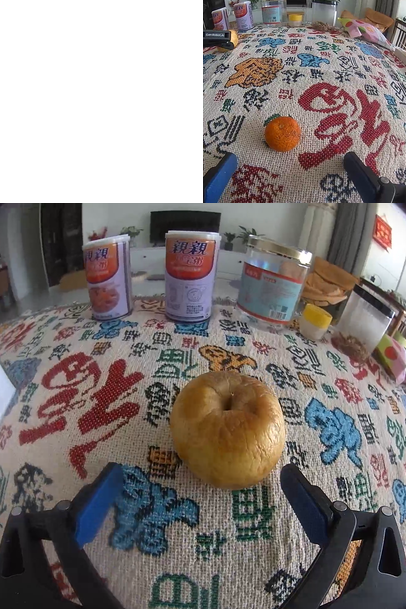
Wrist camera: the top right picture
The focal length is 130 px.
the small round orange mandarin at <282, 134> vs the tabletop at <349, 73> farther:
The tabletop.
